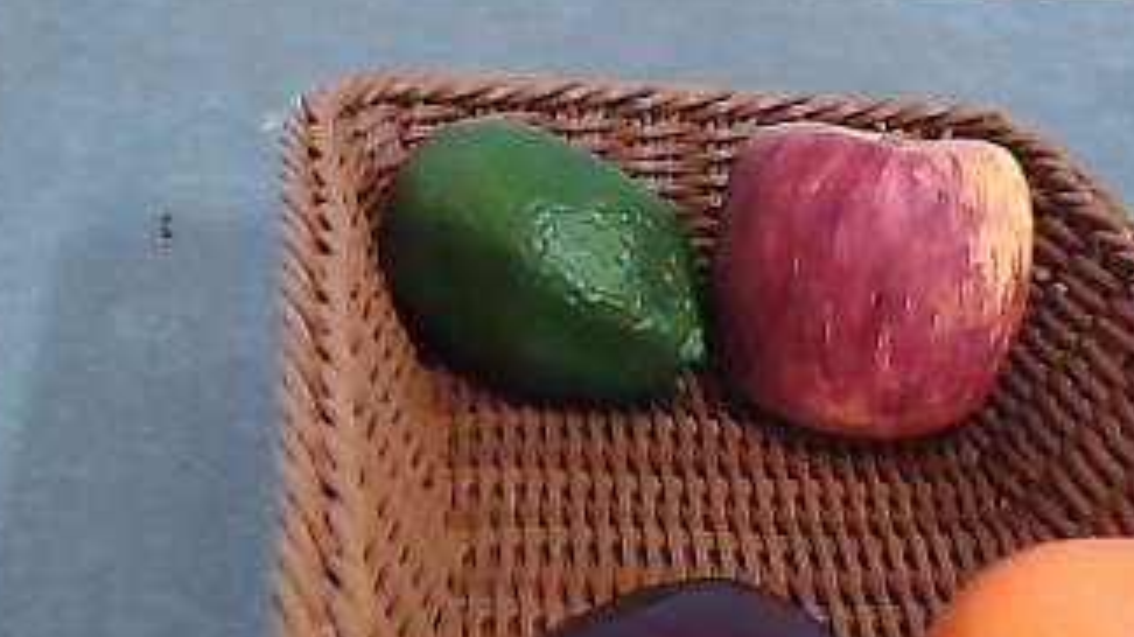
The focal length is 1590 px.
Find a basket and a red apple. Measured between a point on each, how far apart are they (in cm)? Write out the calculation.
Basket: pixel (456, 516), depth ≈ 33.6 cm
Red apple: pixel (866, 285), depth ≈ 33.6 cm
Gap in the image plane ≈ 9.9 cm
Depth gap = 33.6 - 33.6 = 0.0 cm
Distance = √(gap in the image plane² + depth gap²) = √(9.9² + 0.0²) = 9.9 cm
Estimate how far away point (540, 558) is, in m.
0.33
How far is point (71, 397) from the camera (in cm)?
38.0
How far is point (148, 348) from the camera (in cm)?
40.3
